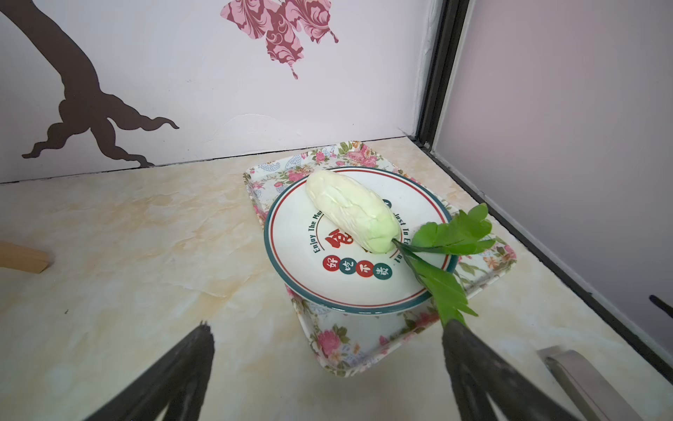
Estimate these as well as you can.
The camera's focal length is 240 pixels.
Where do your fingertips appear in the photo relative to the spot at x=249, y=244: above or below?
The fingertips appear below the spot at x=249, y=244 in the photo.

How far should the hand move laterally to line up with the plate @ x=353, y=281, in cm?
Close to 2.3 cm to the right.

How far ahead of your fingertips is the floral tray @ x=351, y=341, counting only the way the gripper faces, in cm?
The floral tray @ x=351, y=341 is 6.0 cm ahead.

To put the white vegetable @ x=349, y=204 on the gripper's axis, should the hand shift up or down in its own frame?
You'd move down.

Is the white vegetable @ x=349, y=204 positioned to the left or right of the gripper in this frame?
Right, no doubt.

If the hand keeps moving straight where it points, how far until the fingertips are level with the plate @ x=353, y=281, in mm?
109 mm along the approach axis.

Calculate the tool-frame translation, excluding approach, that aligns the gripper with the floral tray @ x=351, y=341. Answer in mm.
The gripper should go 18 mm to the right and 89 mm down.

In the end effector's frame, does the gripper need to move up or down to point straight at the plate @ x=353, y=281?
In the tool frame, pointing straight at the plate @ x=353, y=281 requires the gripper to move down.

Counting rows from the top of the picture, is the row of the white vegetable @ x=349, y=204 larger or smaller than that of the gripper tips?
The row number is smaller for the white vegetable @ x=349, y=204.

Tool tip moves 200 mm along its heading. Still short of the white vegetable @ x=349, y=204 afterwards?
No.

